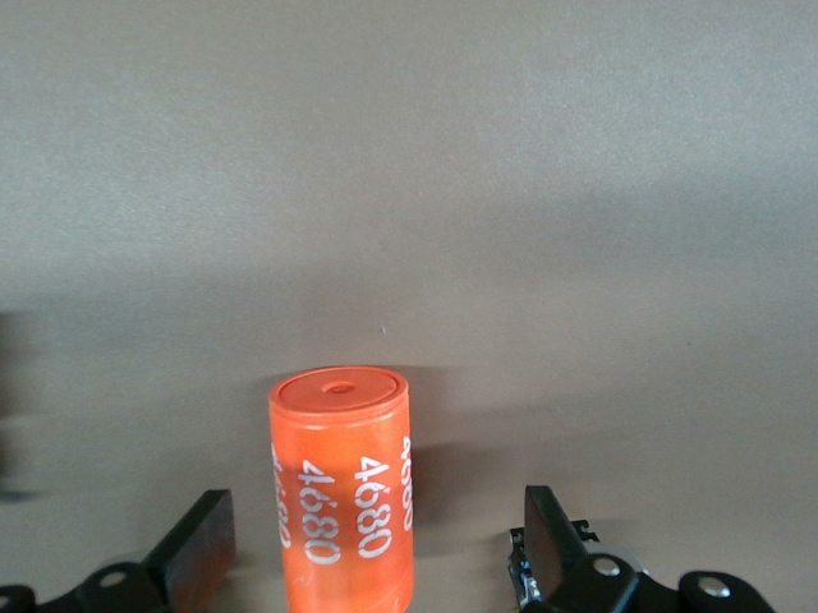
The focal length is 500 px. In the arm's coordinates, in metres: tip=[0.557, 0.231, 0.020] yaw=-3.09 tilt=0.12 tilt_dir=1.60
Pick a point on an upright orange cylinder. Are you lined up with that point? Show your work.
Upright orange cylinder: pixel (341, 491)
Spot straight below the gripper: (381, 499)
Offset right in the image ≈ -0.012 m
Offset up in the image ≈ 0.010 m
Image right, in the arm's axes = (cos(yaw), sin(yaw)) = (cos(-3.09), sin(-3.09)) = (-0.999, -0.052)
Image up, in the arm's axes = (-sin(yaw), cos(yaw)) = (0.052, -0.999)
Move = offset right × image right + offset up × image up = -0.012 × (-0.999, -0.052) + 0.010 × (0.052, -0.999) = (0.013, -0.009) m
New position = tip + move = (0.557, 0.231) + (0.013, -0.009) = (0.570, 0.222) m
Length of the move = √(0.013² + (-0.009)²) = 0.016 m
Lined up (within 0.02 m)? 0.016 < 0.02, so yes
